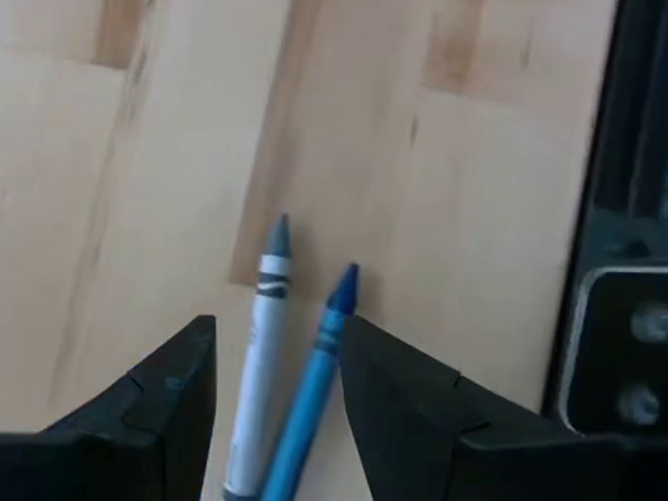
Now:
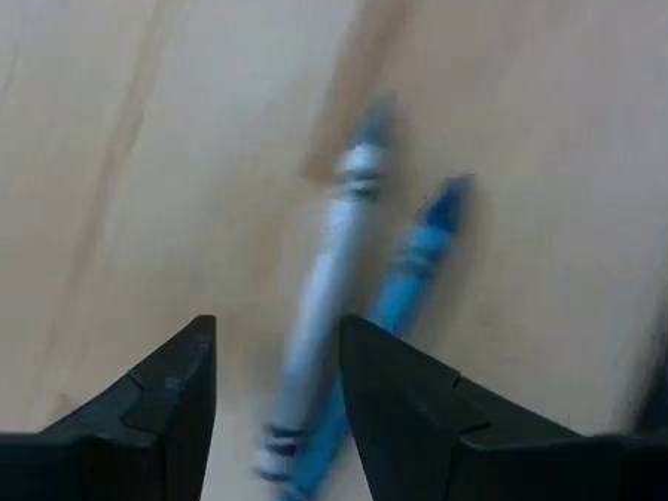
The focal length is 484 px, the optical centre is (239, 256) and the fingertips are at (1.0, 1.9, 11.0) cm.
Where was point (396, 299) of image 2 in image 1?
[315, 374]
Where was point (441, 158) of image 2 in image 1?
[337, 255]
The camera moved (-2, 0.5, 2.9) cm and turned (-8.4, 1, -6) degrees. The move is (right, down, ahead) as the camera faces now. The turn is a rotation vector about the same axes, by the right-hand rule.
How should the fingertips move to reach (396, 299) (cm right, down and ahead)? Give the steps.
Same point in image 1: (315, 374)
Lens distortion: small
Without the rotation = (315, 374) rotated by (8.4, -1, 6) degrees = (296, 307)
Shift in x = 296 - 396 = -100 px
Pixels from centre = 296 - 239 = 57 px
Depth = (focal length * move right - pixels from centre * move ahead) / shift = (484 * (-2) - 57 * 2.9) / (-100) = (-968 - 165.3) / (-100) = -1133.3 / (-100) = 11.3 cm
Right of the camera = (x - centre x) * depth / focal length = (396 - 239) * 11.3 / 484 = 3.7 cm
Down from the camera = (y - centre y) * depth / focal length = (299 - 256) * 11.3 / 484 = 1.0 cm
From the fingertips = (right, down, depth) - fingertips = (3.7, 1.0, 11.3) - (1.0, 1.9, 11.0) = (2.7, -0.9, 0.3) cm
Between the fingers? maybe
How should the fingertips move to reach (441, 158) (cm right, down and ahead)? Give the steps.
Same point in image 1: (337, 255)
Lens distortion: small
Without the rotation = (337, 255) rotated by (8.4, -1, 6) degrees = (332, 194)
Shift in x = 332 - 441 = -109 px
Pixels from centre = 332 - 239 = 93 px
Depth = (focal length * move right - pixels from centre * move ahead) / shift = (484 * (-2) - 93 * 2.9) / (-109) = (-968 - 269.7) / (-109) = -1237.7 / (-109) = 11.4 cm
Right of the camera = (x - centre x) * depth / focal length = (441 - 239) * 11.4 / 484 = 4.8 cm
Down from the camera = (y - centre y) * depth / focal length = (158 - 256) * 11.4 / 484 = -2.3 cm
From the fingertips = (right, down, depth) - fingertips = (4.8, -2.3, 11.4) - (1.0, 1.9, 11.0) = (3.8, -4.2, 0.4) cm
Between the fingers? no
